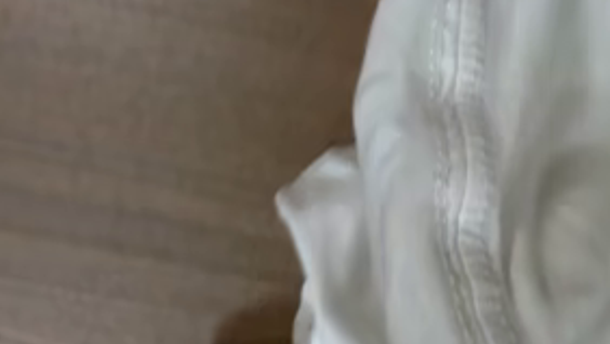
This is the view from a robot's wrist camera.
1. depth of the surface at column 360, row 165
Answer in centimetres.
18.9 cm
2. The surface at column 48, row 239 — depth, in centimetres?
21.5 cm
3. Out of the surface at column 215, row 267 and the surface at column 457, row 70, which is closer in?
the surface at column 457, row 70
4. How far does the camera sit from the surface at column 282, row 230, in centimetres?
20.4 cm
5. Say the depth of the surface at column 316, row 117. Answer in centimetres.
19.7 cm
